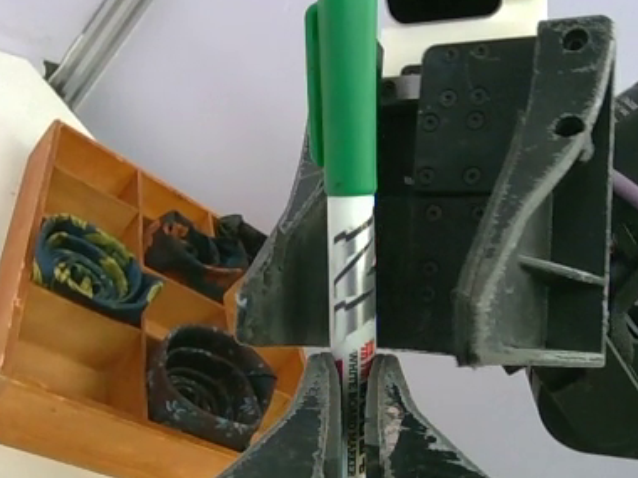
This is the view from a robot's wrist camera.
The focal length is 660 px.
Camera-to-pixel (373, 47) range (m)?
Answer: 0.131m
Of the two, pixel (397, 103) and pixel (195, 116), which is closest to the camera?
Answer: Pixel (397, 103)
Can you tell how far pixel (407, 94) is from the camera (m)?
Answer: 0.222m
